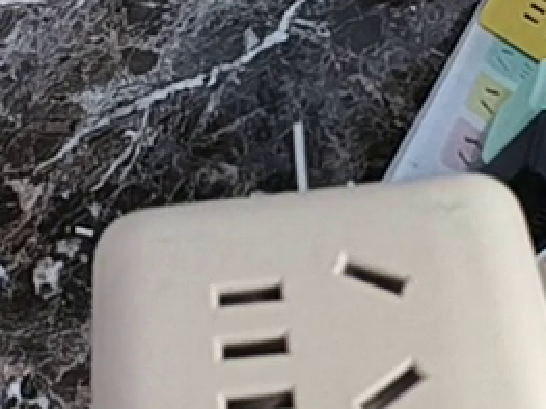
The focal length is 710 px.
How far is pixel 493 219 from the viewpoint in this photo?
0.08 m

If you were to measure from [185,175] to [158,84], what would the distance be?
0.05 meters

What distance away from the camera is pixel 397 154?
32.7 cm

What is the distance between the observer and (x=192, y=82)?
0.33 m

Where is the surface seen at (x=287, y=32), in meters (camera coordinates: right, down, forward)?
(0.007, -0.089, 0.361)

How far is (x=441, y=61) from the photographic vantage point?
0.39m

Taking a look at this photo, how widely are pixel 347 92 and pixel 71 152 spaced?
14.3cm

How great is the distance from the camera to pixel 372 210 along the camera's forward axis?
8.4 cm

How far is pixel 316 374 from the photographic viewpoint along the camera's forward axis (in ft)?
0.25

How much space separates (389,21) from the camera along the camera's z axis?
1.276 ft

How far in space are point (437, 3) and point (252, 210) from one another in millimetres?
359

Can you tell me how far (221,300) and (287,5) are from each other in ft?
1.02

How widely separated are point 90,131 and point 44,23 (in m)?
0.06

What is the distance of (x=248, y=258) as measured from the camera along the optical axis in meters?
0.08

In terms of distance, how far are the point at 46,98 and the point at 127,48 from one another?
0.05 meters

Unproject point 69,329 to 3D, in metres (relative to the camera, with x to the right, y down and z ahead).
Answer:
(-0.080, 0.049, 0.270)

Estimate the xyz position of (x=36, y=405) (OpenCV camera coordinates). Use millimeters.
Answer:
(-90, 76, 254)

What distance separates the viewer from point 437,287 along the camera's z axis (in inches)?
3.10
